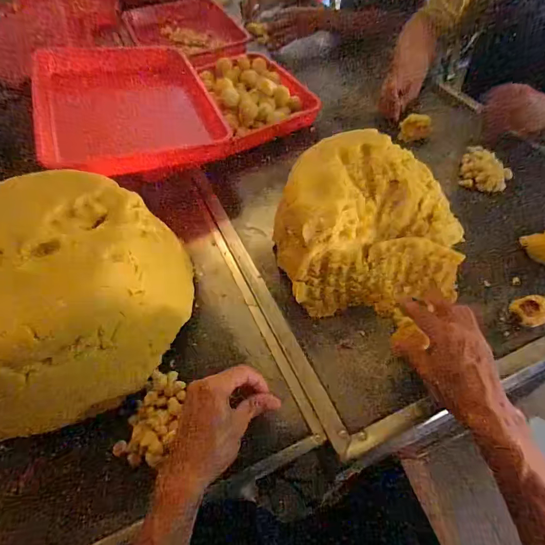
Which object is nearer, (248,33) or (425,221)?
(425,221)

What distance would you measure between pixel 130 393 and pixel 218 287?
0.636ft

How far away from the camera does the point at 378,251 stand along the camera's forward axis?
0.549 meters

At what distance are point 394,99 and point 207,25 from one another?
24.73 inches

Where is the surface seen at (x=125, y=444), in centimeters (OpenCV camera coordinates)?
(-16.9, 19.8, 45.2)

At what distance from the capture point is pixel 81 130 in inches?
32.53

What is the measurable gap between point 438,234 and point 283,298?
0.830 feet

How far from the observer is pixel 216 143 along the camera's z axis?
2.508ft

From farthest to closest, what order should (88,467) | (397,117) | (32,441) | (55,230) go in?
(397,117)
(55,230)
(88,467)
(32,441)

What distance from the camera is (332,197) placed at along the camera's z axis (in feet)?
1.682

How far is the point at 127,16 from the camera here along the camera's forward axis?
1091 mm

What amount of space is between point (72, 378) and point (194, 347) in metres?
0.156

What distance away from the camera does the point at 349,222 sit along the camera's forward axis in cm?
50.9

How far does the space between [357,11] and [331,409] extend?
1.123 meters

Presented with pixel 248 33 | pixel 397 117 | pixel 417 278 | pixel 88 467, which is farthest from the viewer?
pixel 248 33

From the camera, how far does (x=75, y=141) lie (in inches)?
31.97

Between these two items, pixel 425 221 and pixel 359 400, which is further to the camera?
pixel 425 221

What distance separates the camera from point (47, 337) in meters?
0.405

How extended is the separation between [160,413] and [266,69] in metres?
0.778

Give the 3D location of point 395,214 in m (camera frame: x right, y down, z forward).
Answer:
(0.180, -0.085, 0.576)

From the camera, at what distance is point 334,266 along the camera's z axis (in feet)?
1.756

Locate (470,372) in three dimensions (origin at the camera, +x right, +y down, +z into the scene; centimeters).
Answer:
(20.2, 10.2, 40.2)

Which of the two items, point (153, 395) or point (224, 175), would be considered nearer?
point (153, 395)
